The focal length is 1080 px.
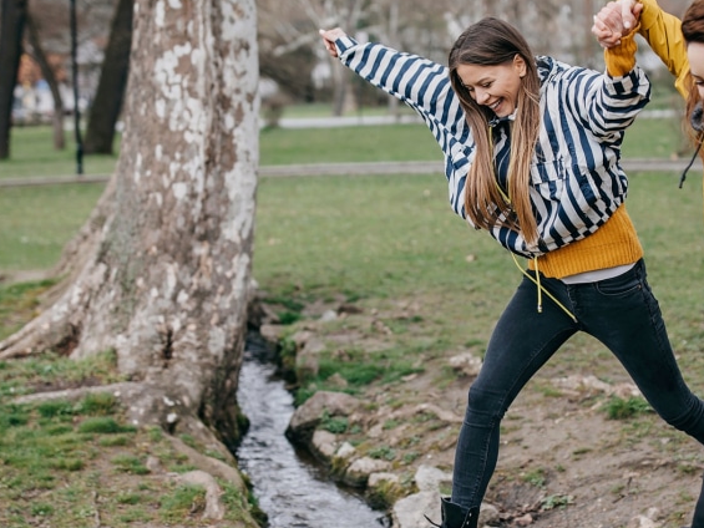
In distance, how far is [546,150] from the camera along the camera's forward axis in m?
4.07

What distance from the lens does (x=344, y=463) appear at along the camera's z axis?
7.43 metres

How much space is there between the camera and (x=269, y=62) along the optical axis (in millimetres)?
45603

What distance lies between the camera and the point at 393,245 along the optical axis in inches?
570

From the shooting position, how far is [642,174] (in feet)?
68.4

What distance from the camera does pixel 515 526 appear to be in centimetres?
597

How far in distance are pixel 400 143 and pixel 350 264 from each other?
72.1ft

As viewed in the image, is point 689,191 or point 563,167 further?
point 689,191

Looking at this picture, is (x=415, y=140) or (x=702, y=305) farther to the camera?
(x=415, y=140)

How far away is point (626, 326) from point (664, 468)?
6.79 ft

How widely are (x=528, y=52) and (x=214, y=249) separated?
4286 millimetres

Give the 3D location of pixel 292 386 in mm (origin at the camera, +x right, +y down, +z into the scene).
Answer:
(-537, 1107, 9684)

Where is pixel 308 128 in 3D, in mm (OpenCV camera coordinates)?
(-1741, -5439, 44043)

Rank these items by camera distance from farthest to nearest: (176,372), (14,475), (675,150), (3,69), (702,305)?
1. (3,69)
2. (675,150)
3. (702,305)
4. (176,372)
5. (14,475)

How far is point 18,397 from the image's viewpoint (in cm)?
747

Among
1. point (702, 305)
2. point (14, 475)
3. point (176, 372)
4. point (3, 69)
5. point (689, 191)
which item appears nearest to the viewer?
point (14, 475)

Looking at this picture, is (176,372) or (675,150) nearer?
(176,372)

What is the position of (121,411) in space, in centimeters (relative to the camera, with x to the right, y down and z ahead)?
(-152, 98, 716)

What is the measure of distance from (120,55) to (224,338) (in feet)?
76.4

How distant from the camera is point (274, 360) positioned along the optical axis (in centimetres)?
1050

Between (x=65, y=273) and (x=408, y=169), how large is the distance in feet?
48.7

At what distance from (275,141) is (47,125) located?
125 ft

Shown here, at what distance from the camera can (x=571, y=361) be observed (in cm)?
834
